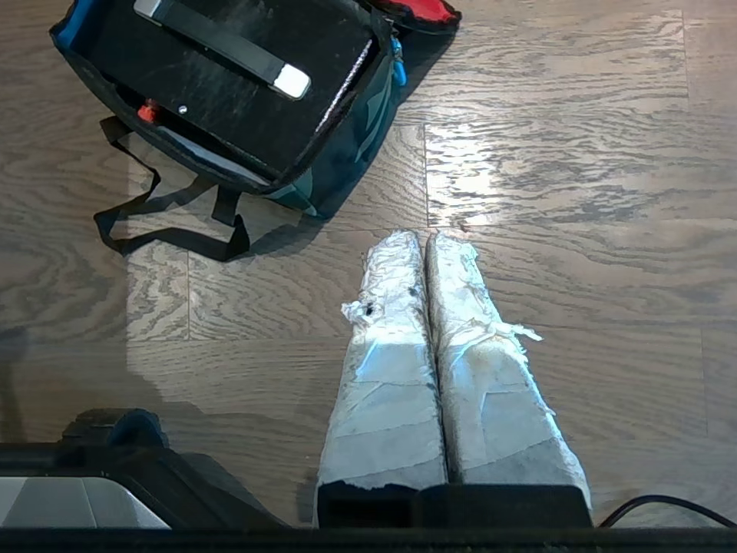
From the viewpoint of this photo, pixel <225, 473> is 61.3 cm away.
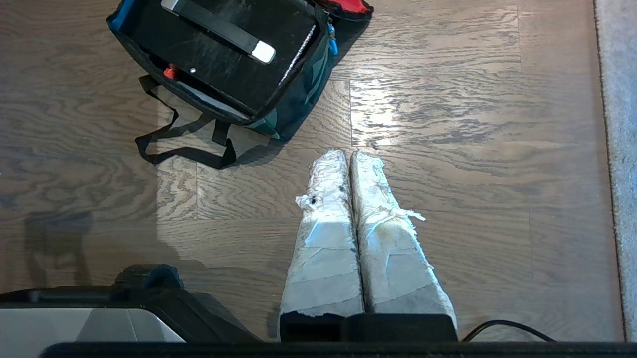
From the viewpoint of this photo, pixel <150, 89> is 63.6 cm away.
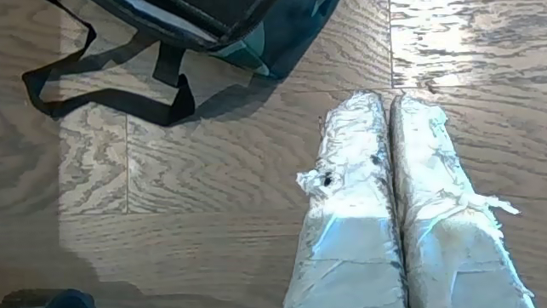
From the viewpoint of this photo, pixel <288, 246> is 61.2 cm away.
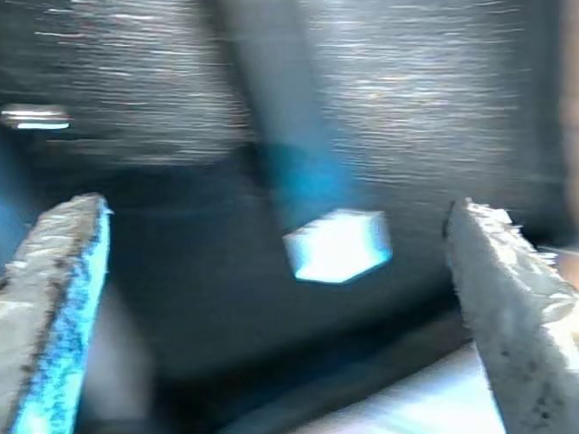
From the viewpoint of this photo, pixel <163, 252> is 20.8 cm away.
